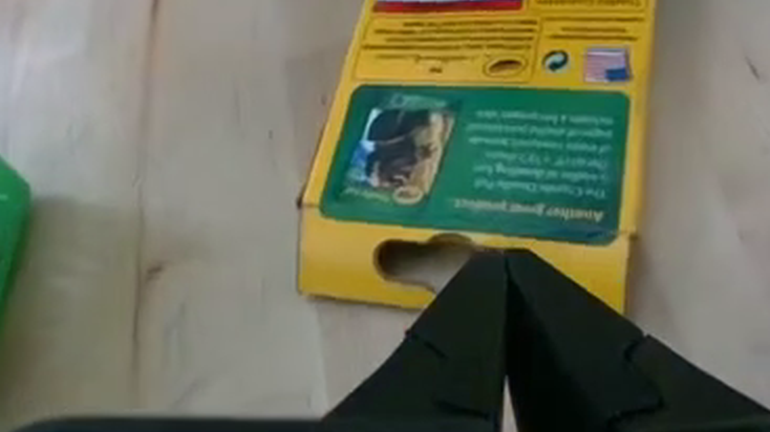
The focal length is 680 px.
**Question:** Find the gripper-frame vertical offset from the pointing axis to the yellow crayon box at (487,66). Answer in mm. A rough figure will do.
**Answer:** The gripper should go 21 millimetres up.

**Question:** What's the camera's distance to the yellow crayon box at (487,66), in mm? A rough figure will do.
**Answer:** Somewhere near 158 millimetres.

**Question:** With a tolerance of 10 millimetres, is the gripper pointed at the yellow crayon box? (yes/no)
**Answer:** No.

